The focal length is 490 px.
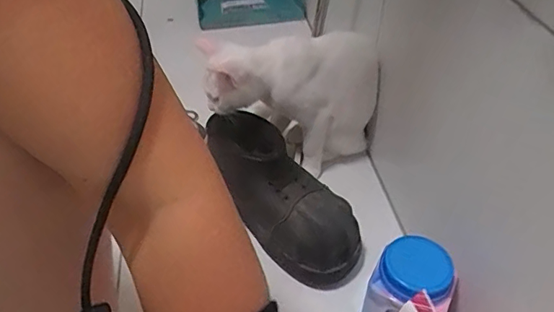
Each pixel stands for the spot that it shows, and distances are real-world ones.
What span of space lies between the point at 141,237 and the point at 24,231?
0.308 ft

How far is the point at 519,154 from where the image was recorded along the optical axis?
0.592 meters

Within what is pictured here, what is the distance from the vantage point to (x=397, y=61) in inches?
29.92

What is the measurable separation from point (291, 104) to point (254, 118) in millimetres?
55

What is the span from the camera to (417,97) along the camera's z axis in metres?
0.773

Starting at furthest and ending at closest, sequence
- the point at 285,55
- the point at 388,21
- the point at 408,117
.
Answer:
the point at 408,117, the point at 388,21, the point at 285,55

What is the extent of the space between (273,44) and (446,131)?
29.6 cm

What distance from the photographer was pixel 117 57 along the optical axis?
23.2cm

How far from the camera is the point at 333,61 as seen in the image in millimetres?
700

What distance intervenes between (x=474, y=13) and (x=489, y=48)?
43mm

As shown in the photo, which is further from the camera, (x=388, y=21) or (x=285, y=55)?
(x=388, y=21)

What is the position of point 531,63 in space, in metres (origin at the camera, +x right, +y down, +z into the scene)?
(0.232, -0.084, 0.450)

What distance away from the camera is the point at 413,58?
716 millimetres

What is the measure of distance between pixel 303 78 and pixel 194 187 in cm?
40.3

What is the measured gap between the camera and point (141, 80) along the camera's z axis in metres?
0.241

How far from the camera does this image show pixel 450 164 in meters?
0.759

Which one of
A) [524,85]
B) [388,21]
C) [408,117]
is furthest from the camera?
[408,117]

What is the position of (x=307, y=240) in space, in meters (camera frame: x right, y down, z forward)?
(0.038, 0.103, 0.607)

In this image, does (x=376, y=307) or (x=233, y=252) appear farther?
(x=376, y=307)

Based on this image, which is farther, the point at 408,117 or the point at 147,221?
the point at 408,117

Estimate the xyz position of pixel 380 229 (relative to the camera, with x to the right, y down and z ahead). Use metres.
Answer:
(0.158, 0.112, 0.755)

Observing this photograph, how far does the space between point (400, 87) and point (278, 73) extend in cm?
25.8

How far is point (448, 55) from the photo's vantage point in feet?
2.063
